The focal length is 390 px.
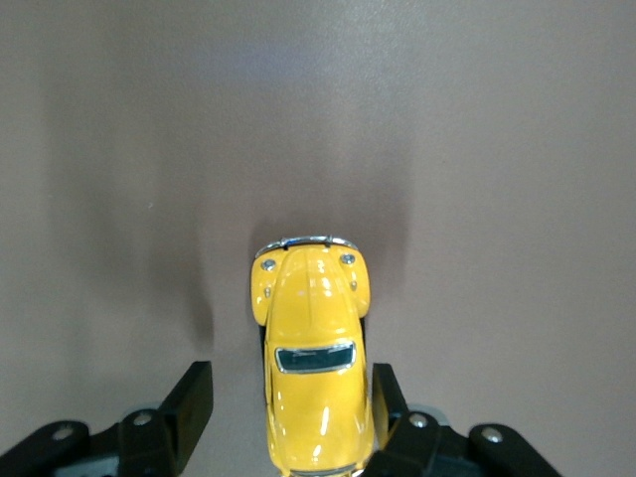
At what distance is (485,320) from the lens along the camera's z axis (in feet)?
0.564

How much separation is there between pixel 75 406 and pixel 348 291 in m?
0.128

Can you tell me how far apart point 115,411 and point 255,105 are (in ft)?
0.467

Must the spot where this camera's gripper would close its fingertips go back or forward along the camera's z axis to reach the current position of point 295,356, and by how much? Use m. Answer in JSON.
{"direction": "back", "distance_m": 0.029}

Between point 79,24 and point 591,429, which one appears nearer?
point 79,24

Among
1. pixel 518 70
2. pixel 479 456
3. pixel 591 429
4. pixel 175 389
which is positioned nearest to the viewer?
pixel 479 456

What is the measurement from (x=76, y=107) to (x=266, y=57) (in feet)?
0.242

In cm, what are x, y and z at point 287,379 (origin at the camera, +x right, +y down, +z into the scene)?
(-1.2, 4.9, 13.5)

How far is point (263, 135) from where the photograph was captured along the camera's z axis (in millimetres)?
150

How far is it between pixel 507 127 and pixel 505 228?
0.137 ft

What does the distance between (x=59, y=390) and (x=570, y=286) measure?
0.748 ft

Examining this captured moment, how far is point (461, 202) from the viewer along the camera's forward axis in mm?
161

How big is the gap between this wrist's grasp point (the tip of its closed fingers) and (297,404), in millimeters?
28

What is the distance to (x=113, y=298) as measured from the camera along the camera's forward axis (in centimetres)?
15.6

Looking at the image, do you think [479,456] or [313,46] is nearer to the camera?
[479,456]

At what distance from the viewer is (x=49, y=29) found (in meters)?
0.137

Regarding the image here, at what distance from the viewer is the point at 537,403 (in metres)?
0.182

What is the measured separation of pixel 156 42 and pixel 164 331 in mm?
113

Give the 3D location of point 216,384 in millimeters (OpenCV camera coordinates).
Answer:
(-45, 63, 167)

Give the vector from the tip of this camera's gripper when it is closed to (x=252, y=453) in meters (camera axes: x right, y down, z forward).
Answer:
(-0.020, 0.038, 0.010)

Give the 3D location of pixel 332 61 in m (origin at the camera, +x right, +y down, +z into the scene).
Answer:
(0.005, -0.069, 0.147)

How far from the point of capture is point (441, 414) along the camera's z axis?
16.8 centimetres

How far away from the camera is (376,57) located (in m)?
0.148

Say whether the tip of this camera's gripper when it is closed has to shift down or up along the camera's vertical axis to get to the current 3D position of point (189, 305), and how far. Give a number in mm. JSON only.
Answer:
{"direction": "up", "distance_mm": 33}

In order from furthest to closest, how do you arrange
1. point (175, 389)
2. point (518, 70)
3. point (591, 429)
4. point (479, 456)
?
point (591, 429) > point (518, 70) > point (175, 389) > point (479, 456)

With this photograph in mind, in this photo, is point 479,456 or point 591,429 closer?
point 479,456

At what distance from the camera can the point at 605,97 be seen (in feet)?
0.519
